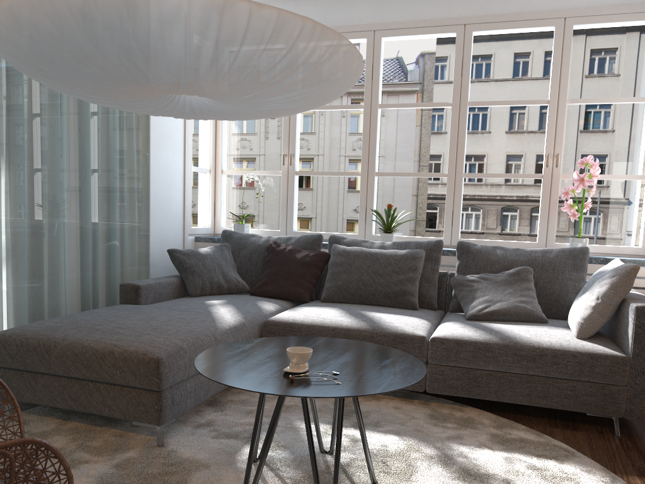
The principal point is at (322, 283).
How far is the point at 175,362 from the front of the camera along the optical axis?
240 cm

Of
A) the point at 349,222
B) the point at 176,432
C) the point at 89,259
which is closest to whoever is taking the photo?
the point at 176,432

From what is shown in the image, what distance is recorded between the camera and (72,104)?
10.7 ft

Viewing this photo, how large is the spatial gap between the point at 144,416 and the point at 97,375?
272 millimetres

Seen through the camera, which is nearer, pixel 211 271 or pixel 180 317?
pixel 180 317

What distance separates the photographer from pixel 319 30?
1845 millimetres

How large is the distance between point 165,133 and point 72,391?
234 cm

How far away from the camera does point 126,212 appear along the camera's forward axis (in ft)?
12.5

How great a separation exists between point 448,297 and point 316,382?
224 centimetres

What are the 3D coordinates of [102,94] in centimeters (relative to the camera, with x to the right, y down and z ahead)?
(-86, -74, 218)

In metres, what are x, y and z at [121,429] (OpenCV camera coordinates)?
(-0.92, 0.66, 2.54)

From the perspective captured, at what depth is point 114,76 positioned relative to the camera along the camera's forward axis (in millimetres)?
1942

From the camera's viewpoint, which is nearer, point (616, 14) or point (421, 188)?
point (616, 14)

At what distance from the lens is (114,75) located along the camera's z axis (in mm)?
1929

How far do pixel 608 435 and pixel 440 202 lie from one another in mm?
57698

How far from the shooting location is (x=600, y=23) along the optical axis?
3.87 meters

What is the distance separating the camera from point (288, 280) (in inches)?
151

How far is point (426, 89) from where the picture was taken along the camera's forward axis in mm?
57047

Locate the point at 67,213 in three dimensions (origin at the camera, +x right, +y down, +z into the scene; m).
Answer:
(-1.51, -0.42, 3.30)

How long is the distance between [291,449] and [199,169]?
299cm

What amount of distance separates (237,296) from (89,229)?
1.03 meters

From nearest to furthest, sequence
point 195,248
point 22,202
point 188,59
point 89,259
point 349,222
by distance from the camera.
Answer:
point 188,59 < point 22,202 < point 89,259 < point 195,248 < point 349,222

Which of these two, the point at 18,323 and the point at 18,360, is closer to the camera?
the point at 18,360
